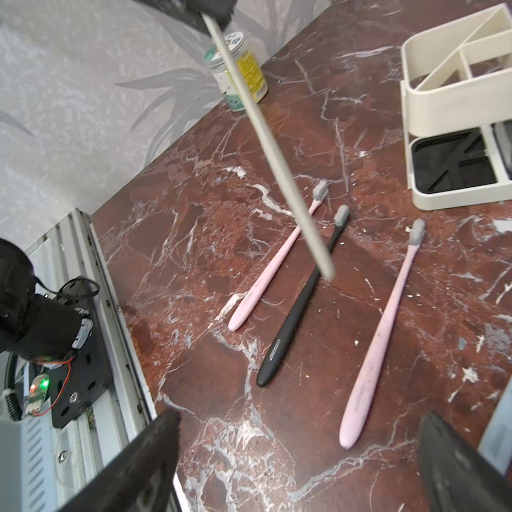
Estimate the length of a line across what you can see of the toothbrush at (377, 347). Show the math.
Real size: about 18.4 cm
Edges: (344, 447), (420, 219)
Size in the image = sqrt((420 - 344)^2 + (447 - 219)^2) = 240 px
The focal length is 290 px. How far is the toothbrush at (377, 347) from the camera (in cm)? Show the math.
Depth = focal length * real size / size in the image = 290 * 18.4 / 240 = 22.2 cm
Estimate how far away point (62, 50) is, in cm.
46.5
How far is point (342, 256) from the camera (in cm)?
29.1
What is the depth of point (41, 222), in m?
0.557
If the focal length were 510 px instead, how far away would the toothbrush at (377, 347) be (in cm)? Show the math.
Depth = focal length * real size / size in the image = 510 * 18.4 / 240 = 39.1 cm
